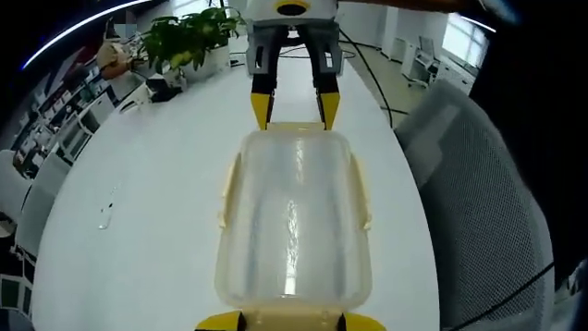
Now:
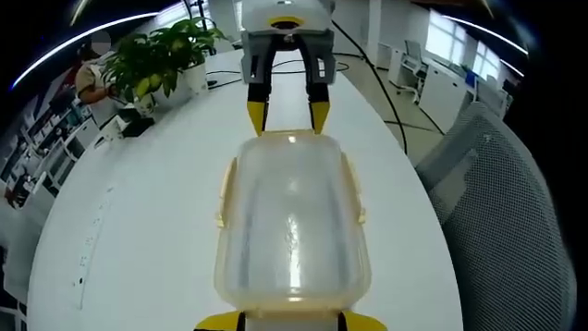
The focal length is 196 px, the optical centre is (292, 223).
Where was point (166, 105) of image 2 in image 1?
[194, 77]
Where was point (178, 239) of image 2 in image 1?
[209, 162]
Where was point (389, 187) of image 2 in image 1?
[368, 139]
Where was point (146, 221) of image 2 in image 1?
[181, 154]
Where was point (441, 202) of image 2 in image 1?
[414, 157]
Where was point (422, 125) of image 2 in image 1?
hidden
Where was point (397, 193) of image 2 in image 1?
[374, 143]
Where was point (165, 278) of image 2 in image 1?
[195, 186]
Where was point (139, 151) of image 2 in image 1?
[170, 111]
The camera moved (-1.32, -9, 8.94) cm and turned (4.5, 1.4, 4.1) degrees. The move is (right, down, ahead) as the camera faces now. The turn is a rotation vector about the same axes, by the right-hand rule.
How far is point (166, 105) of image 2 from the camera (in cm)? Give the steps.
Same point in image 1: (194, 77)
Lens distortion: too large to triangulate
Depth ≈ 43.7 cm
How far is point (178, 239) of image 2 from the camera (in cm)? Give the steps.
Same point in image 1: (209, 162)
Lens distortion: too large to triangulate
Depth ≈ 21.7 cm
